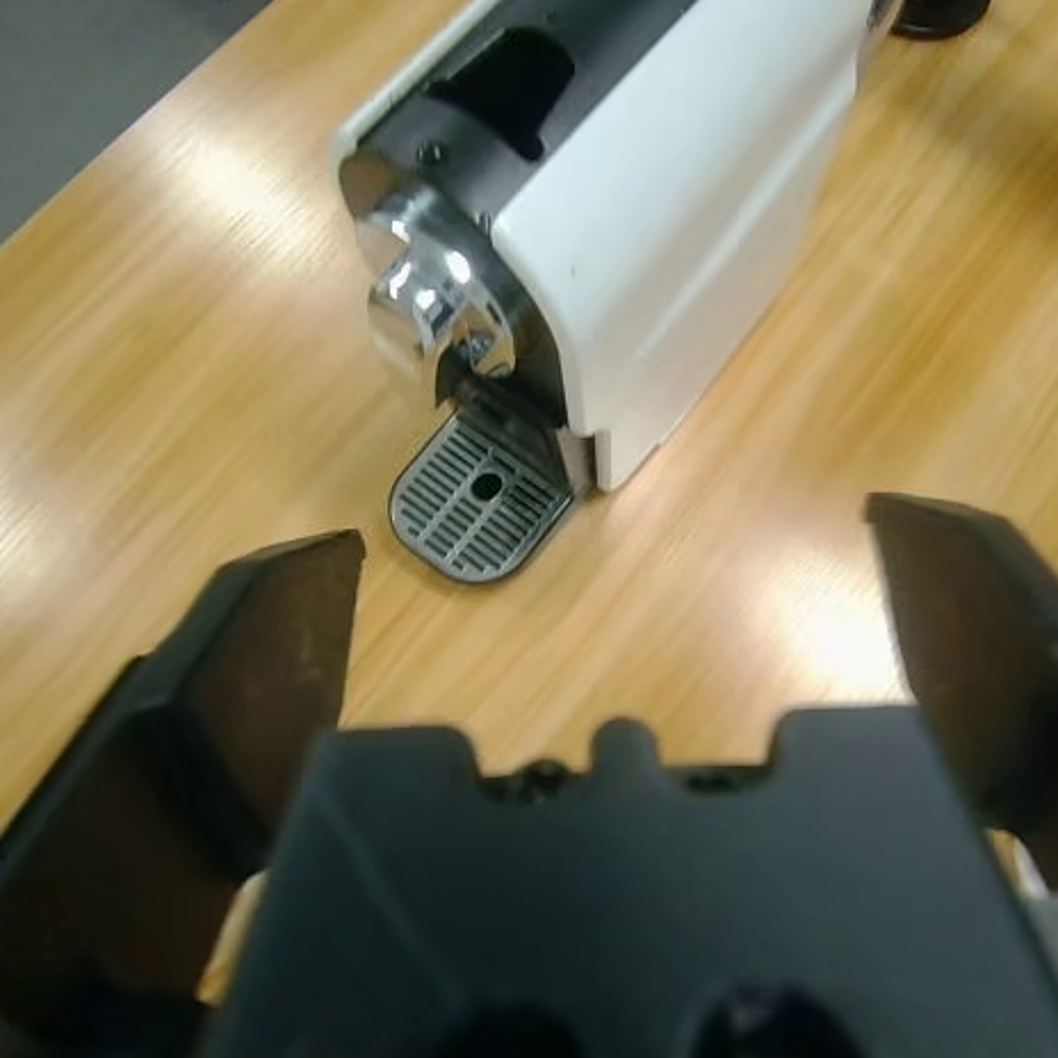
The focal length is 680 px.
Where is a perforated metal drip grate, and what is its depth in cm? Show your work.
Location: (473, 505)
Edges: (413, 462), (533, 548)
Size in the image = √((533 − 413)² + (548 − 462)²) = 148 px
Actual size ≈ 8.2 cm
Distance from the camera = focal length × actual size / size in the image = 680 × 8.2 / 148 = 37.7 cm
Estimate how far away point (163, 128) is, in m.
0.442
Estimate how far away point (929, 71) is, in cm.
46.1
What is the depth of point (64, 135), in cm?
133.2
